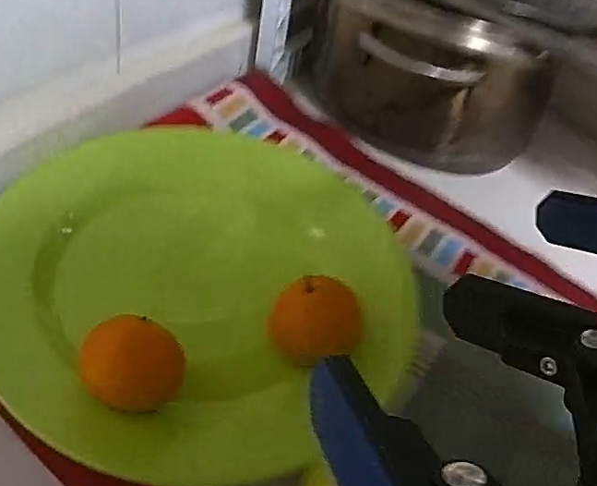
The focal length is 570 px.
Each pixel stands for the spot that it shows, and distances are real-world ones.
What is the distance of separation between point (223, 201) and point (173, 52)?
118mm

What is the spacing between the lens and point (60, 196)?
0.285 metres

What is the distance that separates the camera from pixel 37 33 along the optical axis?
26.2cm

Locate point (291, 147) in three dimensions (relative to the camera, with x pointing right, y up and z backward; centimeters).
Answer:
(-0.4, 6.3, -37.5)

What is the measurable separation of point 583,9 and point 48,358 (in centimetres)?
35.0

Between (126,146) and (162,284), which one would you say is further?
(126,146)

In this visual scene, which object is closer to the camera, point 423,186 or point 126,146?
point 126,146

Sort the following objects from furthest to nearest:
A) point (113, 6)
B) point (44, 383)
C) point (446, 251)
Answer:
1. point (446, 251)
2. point (113, 6)
3. point (44, 383)

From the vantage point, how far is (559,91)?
511 mm

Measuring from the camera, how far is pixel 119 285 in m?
0.266

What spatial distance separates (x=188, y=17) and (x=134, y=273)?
19.6 cm

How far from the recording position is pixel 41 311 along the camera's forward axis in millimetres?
239

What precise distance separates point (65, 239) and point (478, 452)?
23.3 centimetres

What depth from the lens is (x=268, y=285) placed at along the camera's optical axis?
0.287 m

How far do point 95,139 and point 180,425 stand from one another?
0.594 ft

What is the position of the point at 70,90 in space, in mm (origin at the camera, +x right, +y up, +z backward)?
(-130, 90, -302)

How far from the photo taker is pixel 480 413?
264 millimetres

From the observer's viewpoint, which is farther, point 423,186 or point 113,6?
point 423,186

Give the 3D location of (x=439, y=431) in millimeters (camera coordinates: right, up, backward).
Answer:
(70, -87, -252)

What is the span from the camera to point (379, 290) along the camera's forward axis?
0.940ft

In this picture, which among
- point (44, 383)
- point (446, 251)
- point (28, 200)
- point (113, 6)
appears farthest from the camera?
point (446, 251)

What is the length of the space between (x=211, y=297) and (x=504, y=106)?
23.6cm

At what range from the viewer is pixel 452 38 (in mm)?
315
